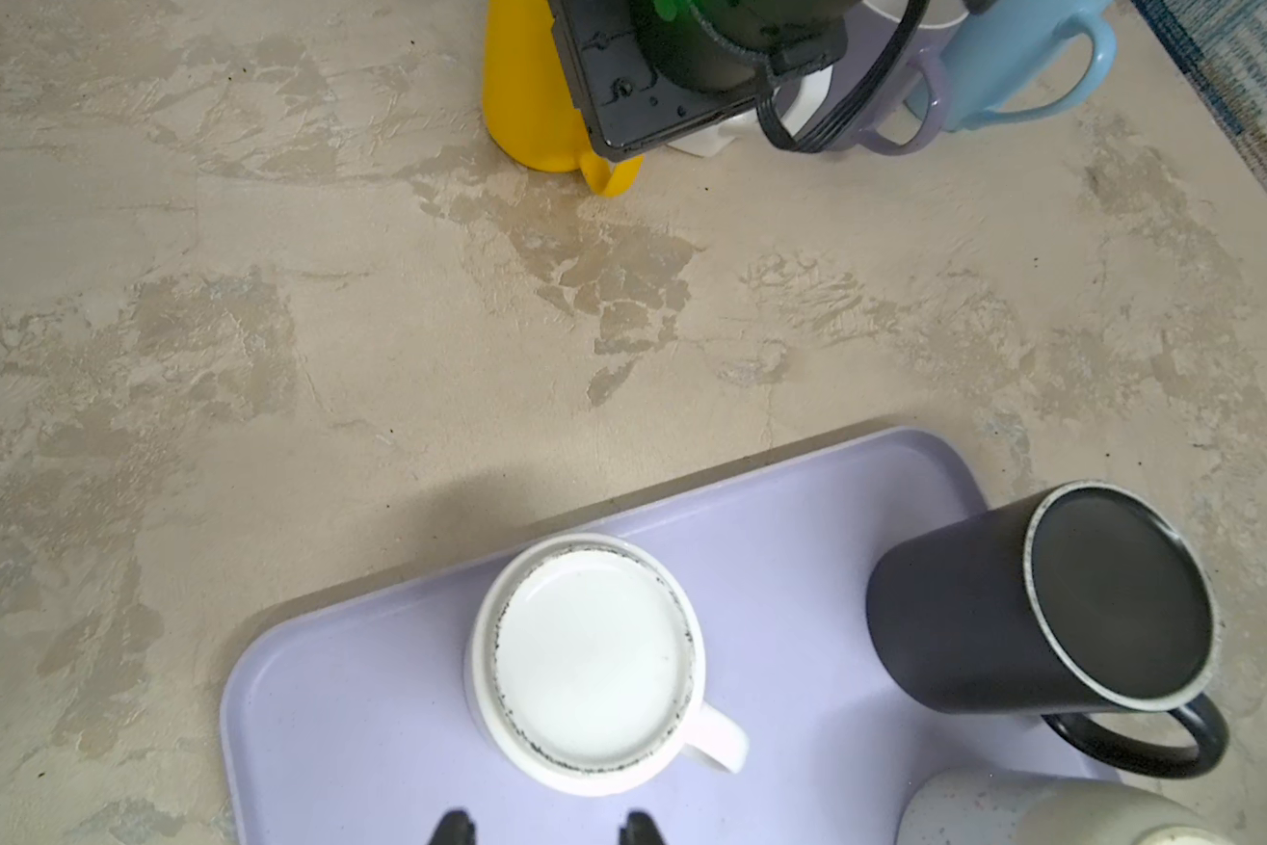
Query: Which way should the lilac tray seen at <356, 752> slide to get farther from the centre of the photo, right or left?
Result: left
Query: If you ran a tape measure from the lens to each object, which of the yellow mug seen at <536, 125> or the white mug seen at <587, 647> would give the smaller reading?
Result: the white mug
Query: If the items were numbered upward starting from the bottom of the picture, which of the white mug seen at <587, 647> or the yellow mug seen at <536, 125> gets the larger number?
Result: the yellow mug
